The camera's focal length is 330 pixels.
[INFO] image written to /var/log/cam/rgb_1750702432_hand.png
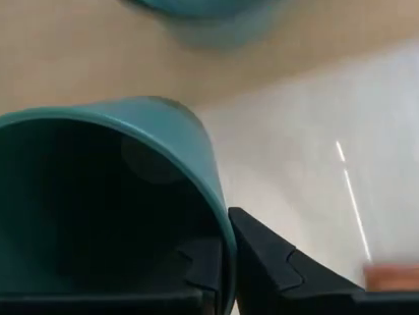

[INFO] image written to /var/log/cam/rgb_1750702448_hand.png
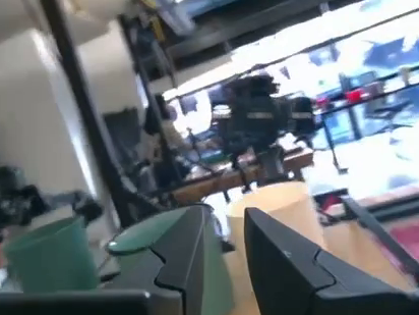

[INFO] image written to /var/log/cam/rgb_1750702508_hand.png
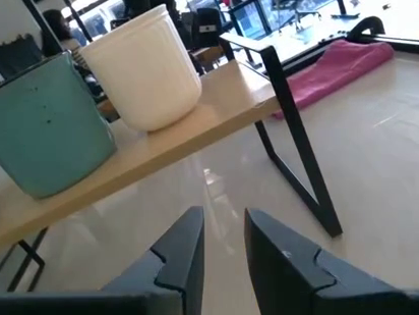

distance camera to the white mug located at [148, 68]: 10.6 in
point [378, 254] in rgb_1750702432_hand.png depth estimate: 14.3 in
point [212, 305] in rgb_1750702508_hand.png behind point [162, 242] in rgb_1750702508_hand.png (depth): 8.4 in
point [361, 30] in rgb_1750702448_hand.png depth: 181.4 in
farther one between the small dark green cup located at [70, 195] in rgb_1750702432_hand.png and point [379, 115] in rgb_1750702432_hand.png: Point [379, 115] in rgb_1750702432_hand.png
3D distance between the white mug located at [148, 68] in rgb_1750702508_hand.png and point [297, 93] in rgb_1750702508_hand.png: 15.6 in
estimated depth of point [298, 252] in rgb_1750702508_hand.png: 2.8 in
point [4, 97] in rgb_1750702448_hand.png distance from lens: 152.8 in
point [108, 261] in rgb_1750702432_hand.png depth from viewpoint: 5.3 in
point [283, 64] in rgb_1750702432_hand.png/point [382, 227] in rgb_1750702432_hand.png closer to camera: Point [283, 64] in rgb_1750702432_hand.png
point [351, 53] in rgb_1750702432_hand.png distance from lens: 8.4 in
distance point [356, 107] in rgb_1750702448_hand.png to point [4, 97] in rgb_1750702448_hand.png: 180.1 in
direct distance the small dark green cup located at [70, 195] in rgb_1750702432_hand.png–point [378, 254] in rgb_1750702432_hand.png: 13.5 in
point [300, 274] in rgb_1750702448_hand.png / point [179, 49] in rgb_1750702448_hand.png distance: 202.8 in
